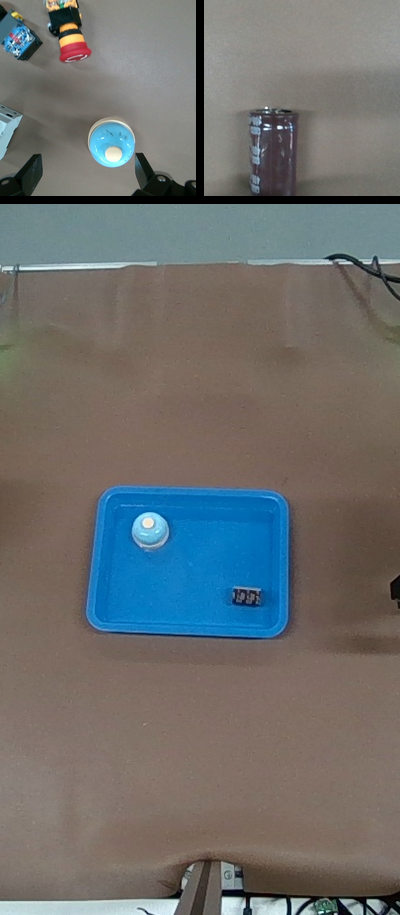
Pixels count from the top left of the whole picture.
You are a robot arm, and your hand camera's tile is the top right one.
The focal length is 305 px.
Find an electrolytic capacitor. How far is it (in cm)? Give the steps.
Pixel: (274, 164)
Endpoints: (251, 164), (296, 164)
Size in pixels = 296 - 251 = 45 px
Real size: about 2.5 cm
Distance = focal length * real size / size in pixels = 305 * 2.5 / 45 = 16.9 cm
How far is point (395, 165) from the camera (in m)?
0.198
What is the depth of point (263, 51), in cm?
18.9
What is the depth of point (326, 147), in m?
0.195
